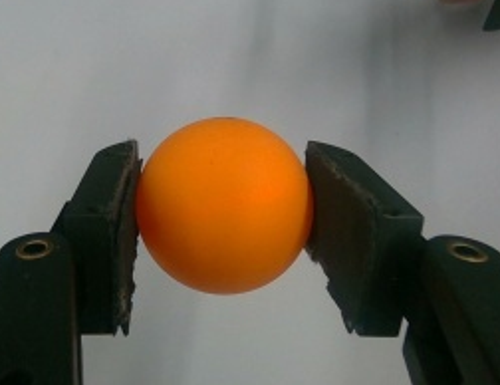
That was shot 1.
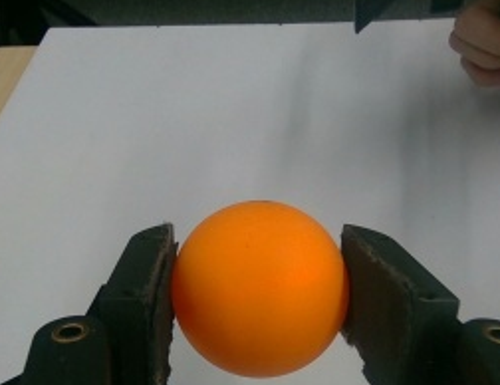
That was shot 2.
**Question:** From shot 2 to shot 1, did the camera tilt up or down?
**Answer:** Down.

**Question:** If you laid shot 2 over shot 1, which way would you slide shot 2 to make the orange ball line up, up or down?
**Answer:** Up.

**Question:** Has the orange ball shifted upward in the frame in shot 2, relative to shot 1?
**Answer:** No.

